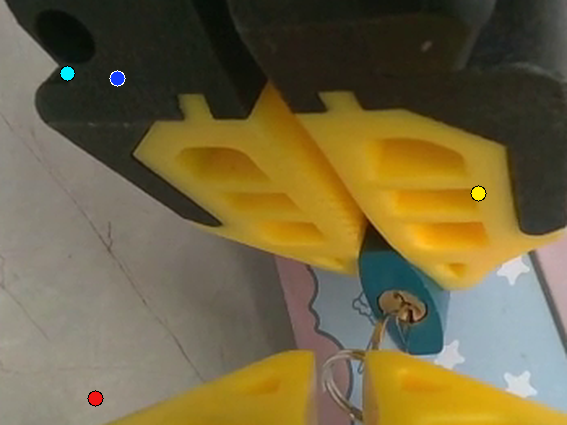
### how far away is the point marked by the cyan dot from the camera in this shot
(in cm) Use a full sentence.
The z-distance from the camera to the point marked by the cyan dot is 6.6 cm.

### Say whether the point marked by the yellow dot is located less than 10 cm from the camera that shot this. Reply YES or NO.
YES

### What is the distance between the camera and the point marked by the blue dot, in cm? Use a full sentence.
The distance between the lens and the point marked by the blue dot is 6.3 cm.

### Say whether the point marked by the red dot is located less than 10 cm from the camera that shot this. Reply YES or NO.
NO

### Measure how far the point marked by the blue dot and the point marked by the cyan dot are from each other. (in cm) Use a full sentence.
The distance from the point marked by the blue dot to the point marked by the cyan dot is 0.7 cm.

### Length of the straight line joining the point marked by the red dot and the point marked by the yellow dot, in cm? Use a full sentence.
The straight-line distance between the point marked by the red dot and the point marked by the yellow dot is 12.1 cm.

